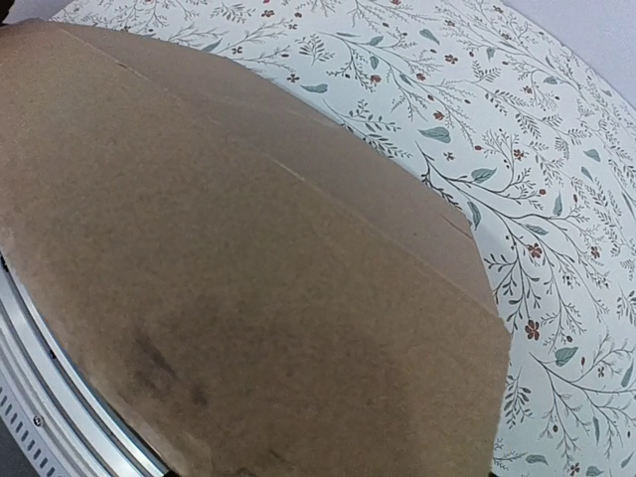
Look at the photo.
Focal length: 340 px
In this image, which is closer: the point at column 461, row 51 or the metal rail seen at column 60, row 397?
metal rail seen at column 60, row 397

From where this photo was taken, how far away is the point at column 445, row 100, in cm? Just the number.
32.8

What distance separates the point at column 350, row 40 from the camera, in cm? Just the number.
35.1

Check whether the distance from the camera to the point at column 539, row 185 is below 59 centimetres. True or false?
True.

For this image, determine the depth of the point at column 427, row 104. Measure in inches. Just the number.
12.8

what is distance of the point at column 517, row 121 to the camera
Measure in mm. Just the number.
326

